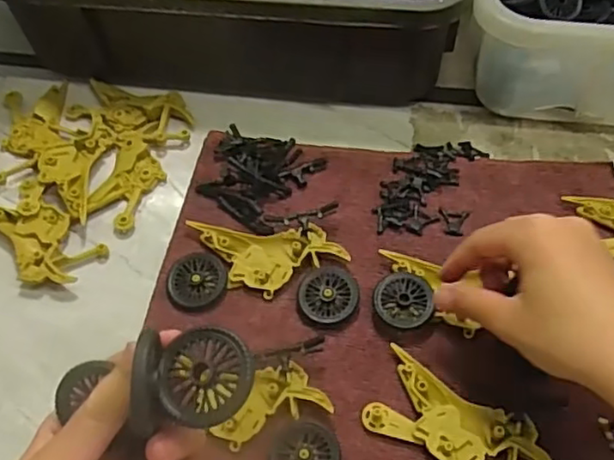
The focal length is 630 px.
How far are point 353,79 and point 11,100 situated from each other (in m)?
0.26

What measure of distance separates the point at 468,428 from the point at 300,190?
193 mm

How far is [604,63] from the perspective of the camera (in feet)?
1.35

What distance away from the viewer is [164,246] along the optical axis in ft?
1.40

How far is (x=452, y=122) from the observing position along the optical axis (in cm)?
48.0

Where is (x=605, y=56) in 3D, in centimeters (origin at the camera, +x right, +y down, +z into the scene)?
(19.5, -11.4, 40.4)

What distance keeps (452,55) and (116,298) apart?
0.31 metres

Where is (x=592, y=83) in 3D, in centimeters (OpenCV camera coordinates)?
(20.2, -10.3, 43.6)

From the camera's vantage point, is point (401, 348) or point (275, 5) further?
point (275, 5)

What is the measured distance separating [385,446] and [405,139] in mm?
228

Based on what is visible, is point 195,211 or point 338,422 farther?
point 195,211

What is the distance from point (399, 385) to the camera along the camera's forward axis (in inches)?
13.99

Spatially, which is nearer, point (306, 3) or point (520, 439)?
point (520, 439)

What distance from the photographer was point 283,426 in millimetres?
346

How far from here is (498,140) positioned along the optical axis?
1.539 ft

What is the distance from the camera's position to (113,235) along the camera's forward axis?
43.5 centimetres

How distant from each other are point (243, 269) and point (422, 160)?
151 millimetres

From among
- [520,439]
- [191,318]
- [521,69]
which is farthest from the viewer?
[521,69]

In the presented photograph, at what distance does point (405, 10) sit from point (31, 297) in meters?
0.30

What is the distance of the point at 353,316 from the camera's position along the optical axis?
0.38m

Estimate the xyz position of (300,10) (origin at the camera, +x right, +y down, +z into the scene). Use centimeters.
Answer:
(-0.4, -14.2, 40.7)

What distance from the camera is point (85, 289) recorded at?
41.5 cm

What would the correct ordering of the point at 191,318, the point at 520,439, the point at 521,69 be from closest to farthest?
the point at 520,439
the point at 191,318
the point at 521,69
